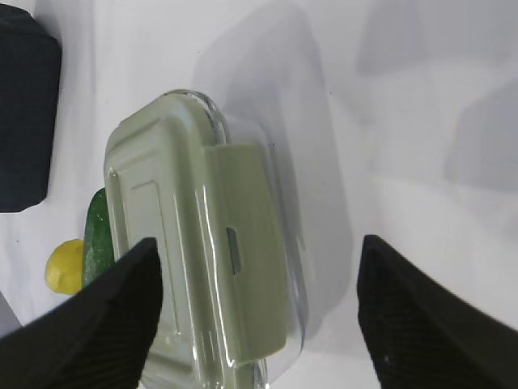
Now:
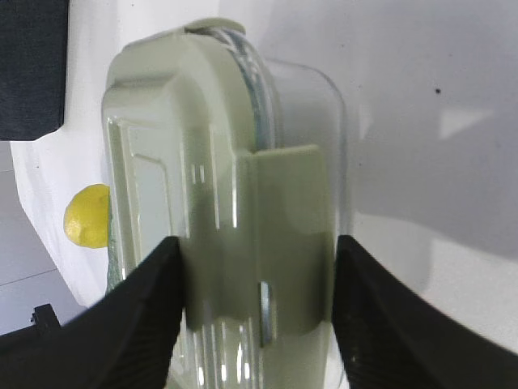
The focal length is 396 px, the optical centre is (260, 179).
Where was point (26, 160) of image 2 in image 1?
[6, 235]
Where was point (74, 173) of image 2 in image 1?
[53, 239]
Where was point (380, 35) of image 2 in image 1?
[245, 109]
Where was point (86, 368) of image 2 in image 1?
on the gripper
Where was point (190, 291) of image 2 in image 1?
moved
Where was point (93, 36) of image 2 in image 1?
[76, 123]
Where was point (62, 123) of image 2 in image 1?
[45, 196]
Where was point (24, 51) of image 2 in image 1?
[19, 136]
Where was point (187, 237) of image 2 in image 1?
moved
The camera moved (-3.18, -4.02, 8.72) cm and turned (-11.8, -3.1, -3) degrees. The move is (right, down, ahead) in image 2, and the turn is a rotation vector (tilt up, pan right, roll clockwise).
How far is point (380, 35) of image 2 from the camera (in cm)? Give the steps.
Match in image 1: (245, 109)
Lens distortion: small
Without the rotation = (245, 109) rotated by (11.8, 3.1, 3) degrees = (272, 20)
Disparity in x = 272 - 380 = -108 px
Pixels from centre = 272 - 260 = 12 px
Depth = (focal length * move right - pixels from centre * move ahead) / disparity = (396 * (-3.18) - 12 * 8.72) / (-108) = (-1259.28 - 104.64) / (-108) = -1363.92 / (-108) = 12.6 cm
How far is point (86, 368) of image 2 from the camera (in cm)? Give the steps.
Match in image 1: it moves with the camera, so can't triangulate
Depth: about 6.0 cm
